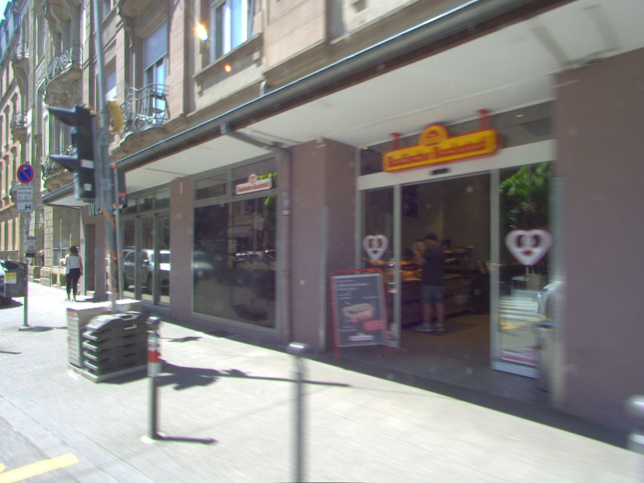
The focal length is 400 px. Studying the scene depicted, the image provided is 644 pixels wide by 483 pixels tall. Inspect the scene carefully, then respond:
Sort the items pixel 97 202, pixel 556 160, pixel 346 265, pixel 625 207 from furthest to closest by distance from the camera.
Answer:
pixel 346 265, pixel 97 202, pixel 556 160, pixel 625 207

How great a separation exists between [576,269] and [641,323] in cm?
58

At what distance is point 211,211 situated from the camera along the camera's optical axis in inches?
303

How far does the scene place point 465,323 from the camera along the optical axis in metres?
7.52

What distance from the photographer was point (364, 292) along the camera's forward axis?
5.34m

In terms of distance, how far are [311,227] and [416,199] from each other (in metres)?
7.20

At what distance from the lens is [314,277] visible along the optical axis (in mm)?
5738

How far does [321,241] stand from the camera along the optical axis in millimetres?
5892

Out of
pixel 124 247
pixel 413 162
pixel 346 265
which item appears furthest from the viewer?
pixel 124 247

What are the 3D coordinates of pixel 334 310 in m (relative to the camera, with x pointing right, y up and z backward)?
(0.17, -0.89, -5.29)

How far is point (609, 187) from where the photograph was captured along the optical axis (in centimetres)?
324

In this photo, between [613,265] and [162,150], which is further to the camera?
[162,150]

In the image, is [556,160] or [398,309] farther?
[398,309]

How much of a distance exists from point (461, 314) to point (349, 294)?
433 cm

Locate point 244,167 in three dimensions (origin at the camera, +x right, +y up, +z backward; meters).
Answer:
(-1.49, 1.35, -7.60)

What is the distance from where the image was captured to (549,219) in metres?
3.52

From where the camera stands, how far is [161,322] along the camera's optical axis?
26.7 feet

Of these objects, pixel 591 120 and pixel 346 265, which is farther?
pixel 346 265

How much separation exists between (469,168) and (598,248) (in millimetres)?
1789

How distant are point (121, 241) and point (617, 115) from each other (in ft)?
37.3

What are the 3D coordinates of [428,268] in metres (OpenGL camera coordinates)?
(1.88, -0.45, -6.93)

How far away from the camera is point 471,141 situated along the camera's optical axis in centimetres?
456

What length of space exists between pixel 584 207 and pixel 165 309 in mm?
8412
